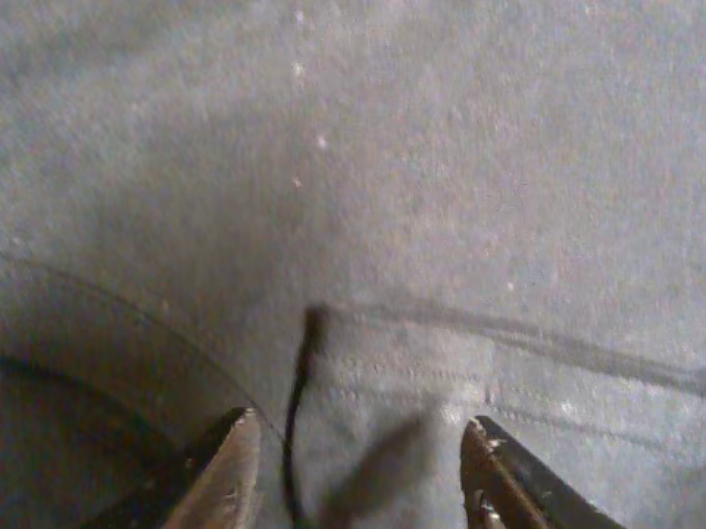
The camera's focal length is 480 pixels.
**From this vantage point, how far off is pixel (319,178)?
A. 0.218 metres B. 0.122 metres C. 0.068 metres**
B. 0.122 metres

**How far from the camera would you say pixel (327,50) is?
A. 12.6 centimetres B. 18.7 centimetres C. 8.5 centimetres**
A. 12.6 centimetres

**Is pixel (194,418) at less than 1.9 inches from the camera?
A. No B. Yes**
A. No

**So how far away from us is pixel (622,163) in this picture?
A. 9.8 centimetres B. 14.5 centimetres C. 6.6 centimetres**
B. 14.5 centimetres

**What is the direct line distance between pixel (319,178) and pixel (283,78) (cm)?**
2.8 centimetres

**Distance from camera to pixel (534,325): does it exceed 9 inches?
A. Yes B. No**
B. No

